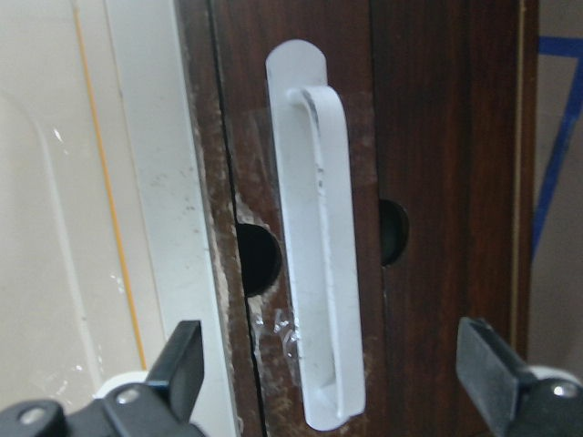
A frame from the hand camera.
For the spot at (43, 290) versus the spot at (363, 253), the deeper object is the spot at (363, 253).
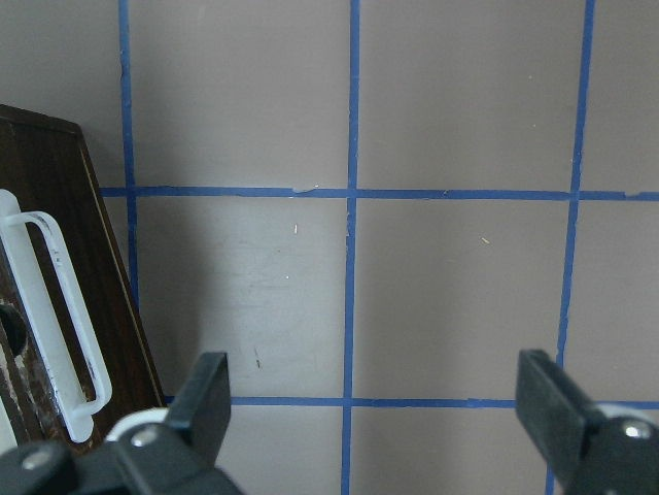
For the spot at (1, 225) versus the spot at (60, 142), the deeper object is the spot at (60, 142).
